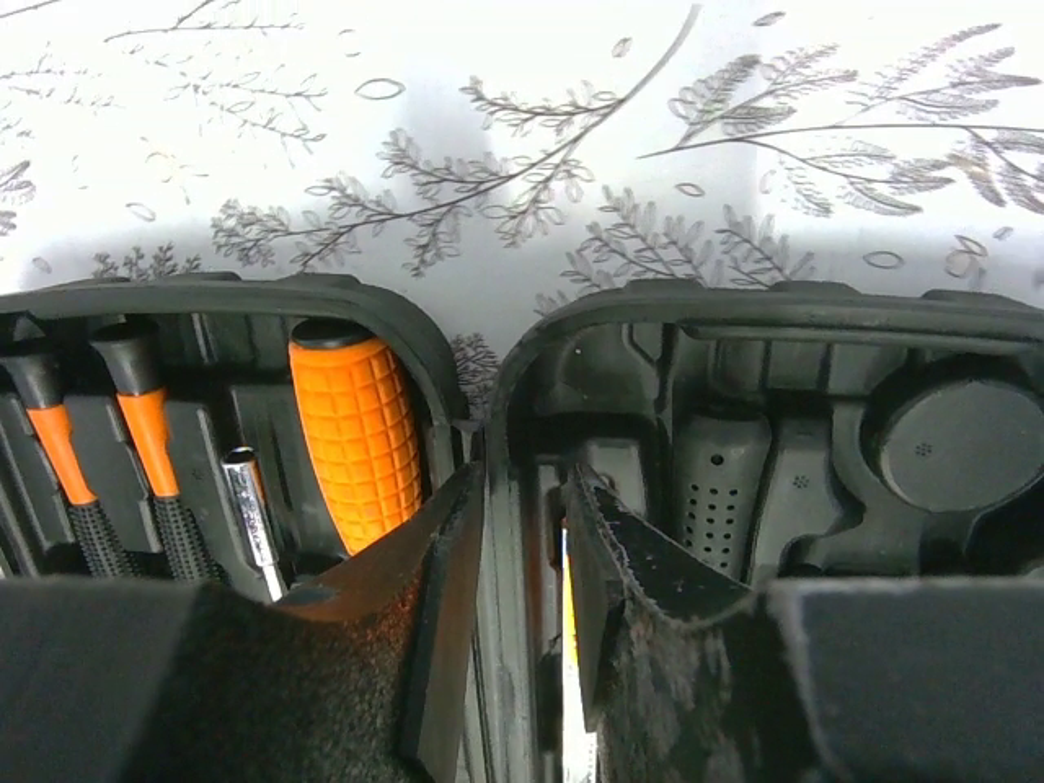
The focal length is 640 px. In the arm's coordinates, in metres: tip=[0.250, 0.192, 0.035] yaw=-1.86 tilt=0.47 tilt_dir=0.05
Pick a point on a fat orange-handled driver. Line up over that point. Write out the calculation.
Fat orange-handled driver: pixel (349, 384)
Spot straight below the gripper: (532, 456)
Gap right in the picture: about -0.041 m
Gap up in the picture: about 0.020 m
Picture right, in the arm's axes = (cos(yaw), sin(yaw)) = (cos(-1.86), sin(-1.86)) = (-0.285, -0.958)
Picture up, in the arm's axes = (-sin(yaw), cos(yaw)) = (0.958, -0.285)
Move = gap right * picture right + gap up * picture up = -0.041 * (-0.285, -0.958) + 0.020 * (0.958, -0.285) = (0.031, 0.034) m
Target = tip + move = (0.250, 0.192) + (0.031, 0.034) = (0.281, 0.226) m
Distance to move = sqrt(0.031^2 + 0.034^2) = 0.046 m
Already lined up (within 0.02 m)? 0.046 >= 0.02, so no
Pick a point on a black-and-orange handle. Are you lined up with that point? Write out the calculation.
Black-and-orange handle: pixel (30, 362)
Spot straight below the gripper: (532, 456)
Gap right in the picture: about -0.136 m
Gap up in the picture: about 0.018 m
Picture right, in the arm's axes = (cos(yaw), sin(yaw)) = (cos(-1.86), sin(-1.86)) = (-0.285, -0.958)
Picture up, in the arm's axes = (-sin(yaw), cos(yaw)) = (0.958, -0.285)
Move = gap right * picture right + gap up * picture up = -0.136 * (-0.285, -0.958) + 0.018 * (0.958, -0.285) = (0.056, 0.125) m
Target = tip + move = (0.250, 0.192) + (0.056, 0.125) = (0.306, 0.317) m
Distance to move = sqrt(0.056^2 + 0.125^2) = 0.137 m
Lined up (within 0.02 m)? 0.137 >= 0.02, so no
